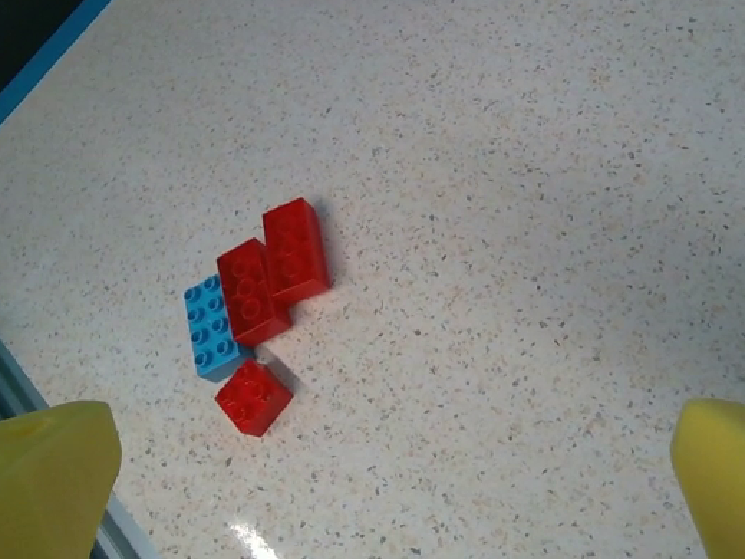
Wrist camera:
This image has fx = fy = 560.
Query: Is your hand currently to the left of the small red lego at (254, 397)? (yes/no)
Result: No.
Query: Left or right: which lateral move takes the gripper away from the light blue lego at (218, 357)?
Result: right
